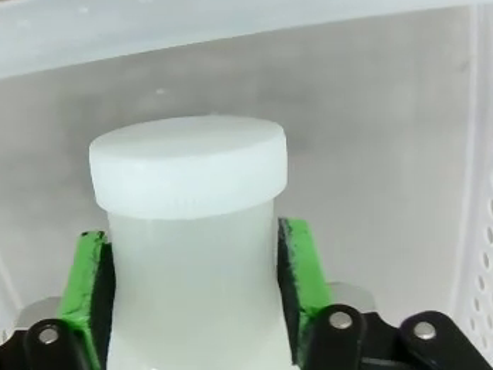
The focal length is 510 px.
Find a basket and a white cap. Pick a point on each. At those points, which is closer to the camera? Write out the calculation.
Basket: at (462, 125), depth ≈ 16.9 cm
White cap: at (182, 167), depth ≈ 11.9 cm
Depths: 11.9 < 16.9
Closer to the camera: white cap
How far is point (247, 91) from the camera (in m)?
0.163
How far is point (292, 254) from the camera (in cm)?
12.6
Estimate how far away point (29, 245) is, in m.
0.183
